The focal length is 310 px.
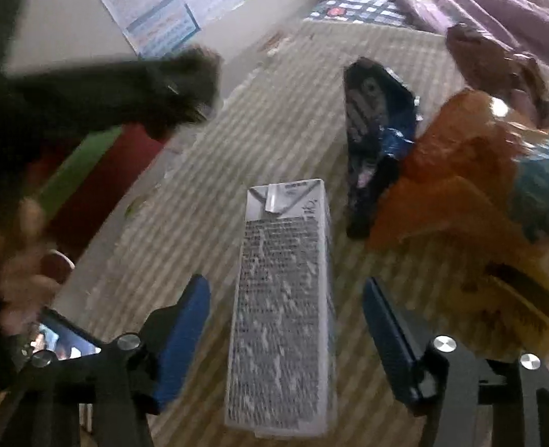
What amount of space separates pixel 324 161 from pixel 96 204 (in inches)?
7.77

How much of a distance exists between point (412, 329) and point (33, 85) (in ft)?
0.460

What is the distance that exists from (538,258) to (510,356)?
2.33 inches

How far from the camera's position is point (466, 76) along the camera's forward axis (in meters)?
0.171

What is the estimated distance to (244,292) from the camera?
5.05 inches

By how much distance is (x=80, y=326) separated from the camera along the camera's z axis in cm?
21.1

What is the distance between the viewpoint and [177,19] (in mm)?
1371

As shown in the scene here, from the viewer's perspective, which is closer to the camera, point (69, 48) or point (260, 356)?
point (260, 356)

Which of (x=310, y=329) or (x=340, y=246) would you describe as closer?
(x=310, y=329)

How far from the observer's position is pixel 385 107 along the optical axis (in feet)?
0.569

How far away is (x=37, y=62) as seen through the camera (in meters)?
0.956

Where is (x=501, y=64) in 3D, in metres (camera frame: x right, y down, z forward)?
(0.134, -0.092, 0.131)

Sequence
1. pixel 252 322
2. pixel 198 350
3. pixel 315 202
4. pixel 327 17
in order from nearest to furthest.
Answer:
pixel 252 322
pixel 315 202
pixel 198 350
pixel 327 17

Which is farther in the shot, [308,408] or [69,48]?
[69,48]

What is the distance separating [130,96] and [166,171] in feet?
0.554

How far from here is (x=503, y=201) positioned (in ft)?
0.340

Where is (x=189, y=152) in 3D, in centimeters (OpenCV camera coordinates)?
(-7.6, -6.2, 26.5)

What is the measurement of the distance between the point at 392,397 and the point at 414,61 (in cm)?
26.7

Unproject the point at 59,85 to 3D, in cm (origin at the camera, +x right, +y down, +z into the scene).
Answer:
(-7.1, -4.4, 7.7)

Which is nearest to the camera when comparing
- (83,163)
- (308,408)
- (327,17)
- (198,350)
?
(308,408)

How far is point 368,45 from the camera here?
0.883 ft

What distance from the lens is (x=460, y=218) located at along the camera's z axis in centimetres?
12.8

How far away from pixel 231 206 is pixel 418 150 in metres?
0.129
